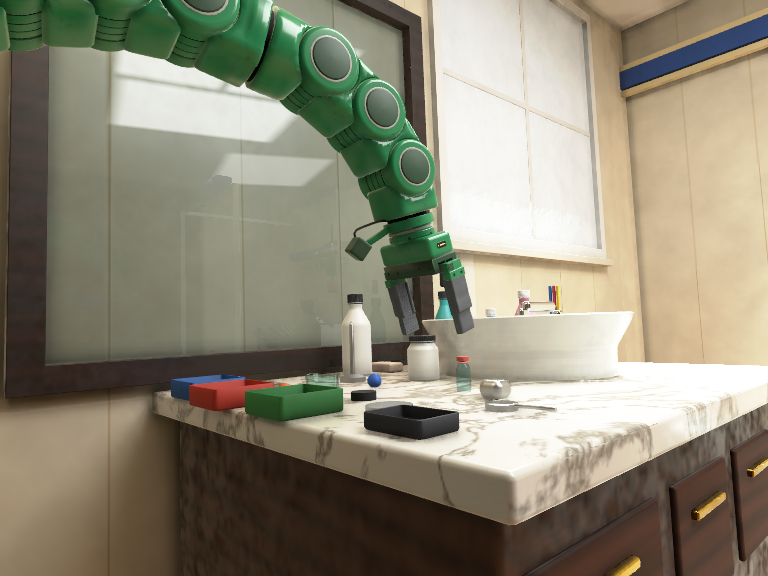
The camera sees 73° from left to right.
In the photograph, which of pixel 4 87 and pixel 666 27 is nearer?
pixel 4 87

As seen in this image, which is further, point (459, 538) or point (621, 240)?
point (621, 240)

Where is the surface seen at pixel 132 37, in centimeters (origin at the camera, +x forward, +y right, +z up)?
(52.2, -25.5, 25.4)

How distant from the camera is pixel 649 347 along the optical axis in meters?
2.75

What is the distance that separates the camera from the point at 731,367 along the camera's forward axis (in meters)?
1.19

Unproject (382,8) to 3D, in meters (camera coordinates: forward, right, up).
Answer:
(1.617, -0.005, 0.879)

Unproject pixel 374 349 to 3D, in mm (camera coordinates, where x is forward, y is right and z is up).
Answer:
(1485, -27, -178)

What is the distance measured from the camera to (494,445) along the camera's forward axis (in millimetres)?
521

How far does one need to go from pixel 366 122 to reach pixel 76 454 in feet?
2.88

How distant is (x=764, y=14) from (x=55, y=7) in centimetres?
294.8

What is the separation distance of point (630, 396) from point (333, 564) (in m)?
0.51

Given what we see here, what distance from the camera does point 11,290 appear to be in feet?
3.06

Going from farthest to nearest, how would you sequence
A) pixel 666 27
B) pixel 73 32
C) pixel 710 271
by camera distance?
pixel 666 27, pixel 710 271, pixel 73 32

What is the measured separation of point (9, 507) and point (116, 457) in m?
0.19

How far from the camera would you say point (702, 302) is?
256.8 cm

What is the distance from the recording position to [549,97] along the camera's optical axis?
7.608 ft

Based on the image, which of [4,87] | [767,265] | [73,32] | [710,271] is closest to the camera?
[73,32]

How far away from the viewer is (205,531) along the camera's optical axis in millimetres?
1005

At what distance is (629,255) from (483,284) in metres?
1.28

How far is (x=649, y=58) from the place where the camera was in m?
2.72

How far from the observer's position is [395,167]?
2.103 feet

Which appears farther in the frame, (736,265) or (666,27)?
(666,27)

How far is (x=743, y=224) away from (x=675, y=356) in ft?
2.36
